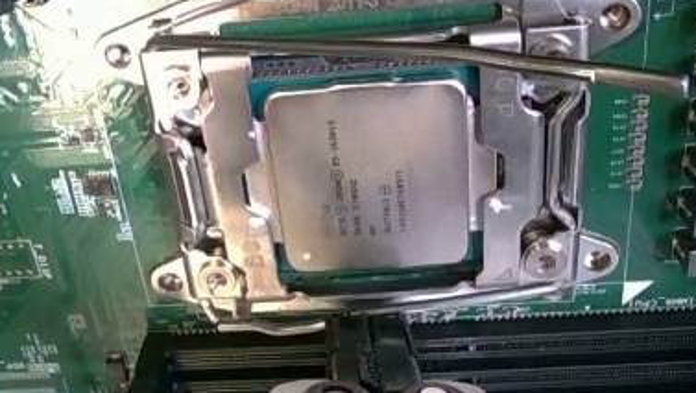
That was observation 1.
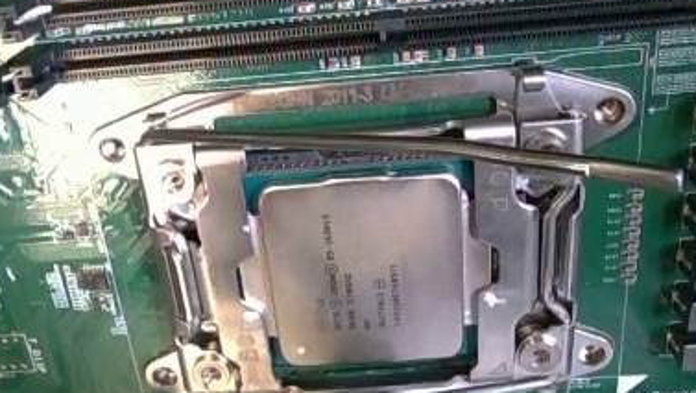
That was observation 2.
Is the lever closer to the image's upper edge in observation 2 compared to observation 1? no
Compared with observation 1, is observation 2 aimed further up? yes
